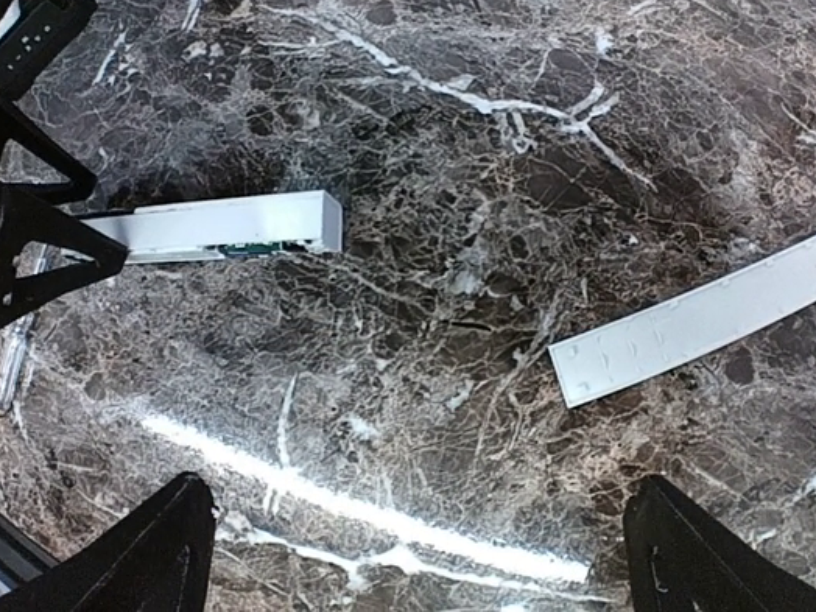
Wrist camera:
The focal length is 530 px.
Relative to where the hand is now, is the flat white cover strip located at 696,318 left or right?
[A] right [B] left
A
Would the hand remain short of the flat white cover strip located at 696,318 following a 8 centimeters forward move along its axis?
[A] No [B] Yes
B
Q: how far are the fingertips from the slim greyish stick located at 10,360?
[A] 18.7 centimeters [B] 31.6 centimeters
B
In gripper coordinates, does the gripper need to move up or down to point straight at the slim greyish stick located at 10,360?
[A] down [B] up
A
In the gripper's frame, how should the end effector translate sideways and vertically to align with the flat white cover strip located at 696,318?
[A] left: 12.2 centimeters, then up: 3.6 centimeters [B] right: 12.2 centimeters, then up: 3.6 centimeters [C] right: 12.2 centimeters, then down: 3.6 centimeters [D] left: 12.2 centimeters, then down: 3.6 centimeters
C
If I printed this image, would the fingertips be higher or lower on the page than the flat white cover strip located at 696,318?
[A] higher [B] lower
B
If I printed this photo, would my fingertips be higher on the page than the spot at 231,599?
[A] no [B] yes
B
